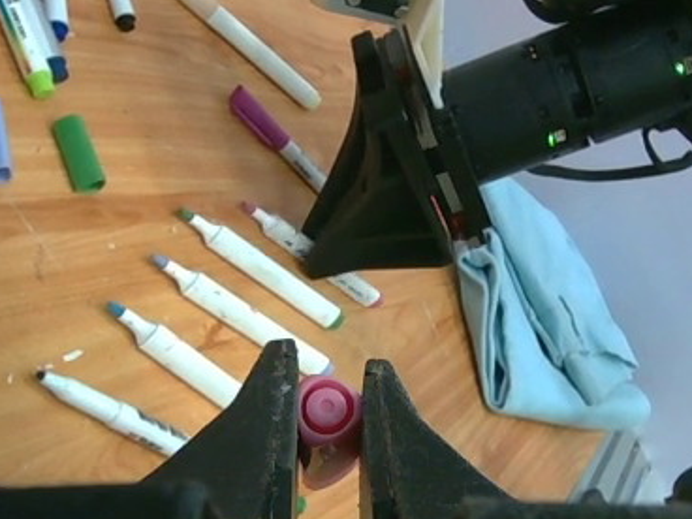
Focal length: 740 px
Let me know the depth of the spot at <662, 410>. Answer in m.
0.787 m.
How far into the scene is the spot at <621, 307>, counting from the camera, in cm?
79.3 cm from the camera.
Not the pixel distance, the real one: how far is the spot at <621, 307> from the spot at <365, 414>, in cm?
I'd say 74.2 cm.
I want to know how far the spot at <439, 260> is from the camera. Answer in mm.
377 mm from the camera.
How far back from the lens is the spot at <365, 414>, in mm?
I'd say 112 mm.
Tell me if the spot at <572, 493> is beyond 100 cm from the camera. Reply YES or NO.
NO.
